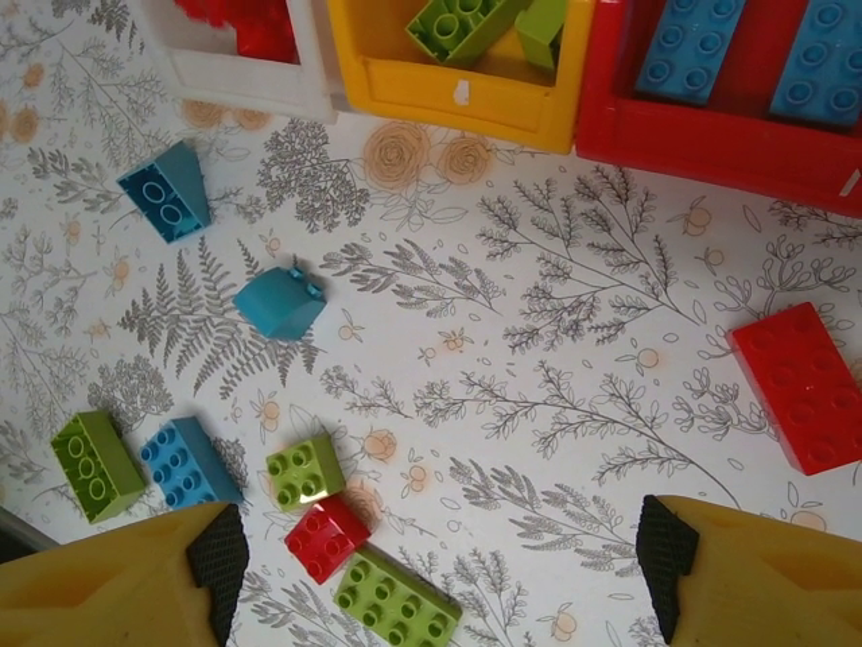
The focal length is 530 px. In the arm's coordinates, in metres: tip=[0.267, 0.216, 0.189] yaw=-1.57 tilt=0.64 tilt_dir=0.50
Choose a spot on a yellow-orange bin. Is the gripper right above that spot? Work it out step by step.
Yellow-orange bin: at (504, 100)
Going straight down, the gripper lands at: (557, 433)
Gap right in the picture ~ -0.012 m
Gap up in the picture ~ 0.151 m
Picture right, in the arm's axes = (cos(yaw), sin(yaw)) = (cos(-1.57), sin(-1.57)) = (0.001, -1.000)
Picture up, in the arm's axes = (-sin(yaw), cos(yaw)) = (1.000, 0.001)
Move = gap right * picture right + gap up * picture up = -0.012 * (0.001, -1.000) + 0.151 * (1.000, 0.001) = (0.151, 0.012) m
Target = tip + move = (0.267, 0.216) + (0.151, 0.012) = (0.418, 0.228) m
Distance to move = sqrt(0.151**2 + 0.012**2) = 0.151 m
Lined up (within 0.02 m)? 0.151 >= 0.02, so no
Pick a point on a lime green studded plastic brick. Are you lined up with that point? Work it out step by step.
Lime green studded plastic brick: at (103, 475)
Going straight down, the gripper lands at: (557, 433)
Gap right in the picture ~ -0.280 m
Gap up in the picture ~ -0.030 m
Picture right, in the arm's axes = (cos(yaw), sin(yaw)) = (cos(-1.57), sin(-1.57)) = (0.001, -1.000)
Picture up, in the arm's axes = (-sin(yaw), cos(yaw)) = (1.000, 0.001)
Move = gap right * picture right + gap up * picture up = -0.280 * (0.001, -1.000) + (-0.030) * (1.000, 0.001) = (-0.030, 0.280) m
Target = tip + move = (0.267, 0.216) + (-0.030, 0.280) = (0.237, 0.496) m
Distance to move = sqrt((-0.030)**2 + 0.280**2) = 0.282 m
Lined up (within 0.02 m)? 0.282 >= 0.02, so no
